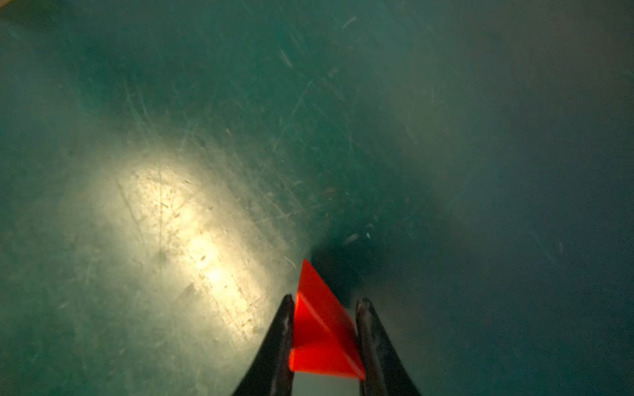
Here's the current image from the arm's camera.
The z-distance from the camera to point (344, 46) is 100 millimeters.
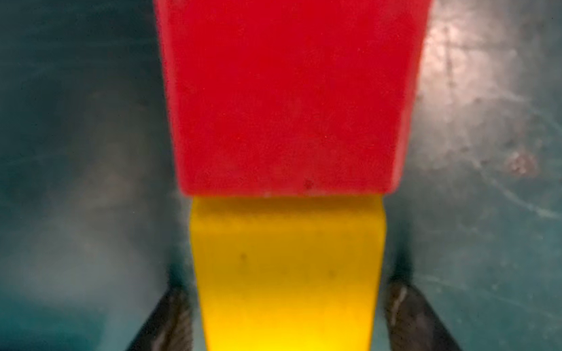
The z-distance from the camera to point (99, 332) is 103 millimeters.
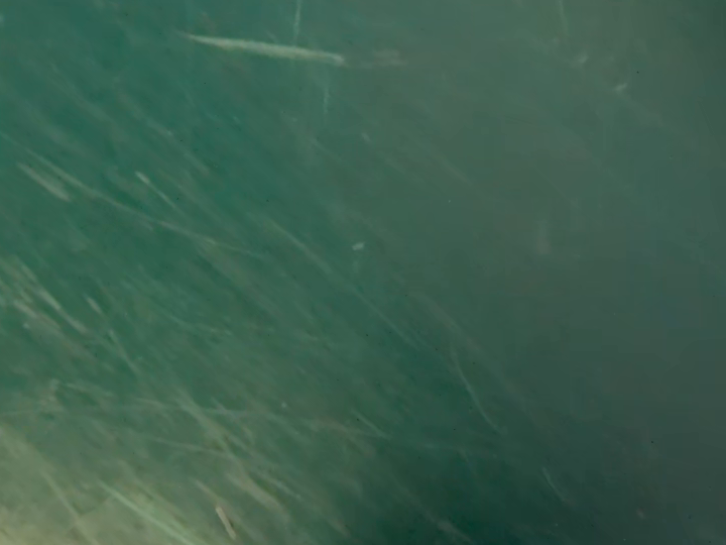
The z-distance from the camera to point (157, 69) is 130 millimeters.
